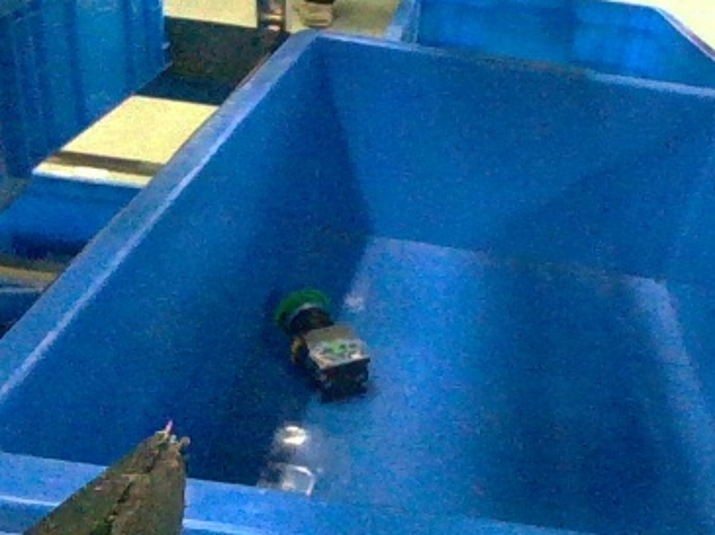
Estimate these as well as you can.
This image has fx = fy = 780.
> Determine how far the end effector tips are from the green-capped button at pixel (322, 345). In inches, please.
16.0 inches.
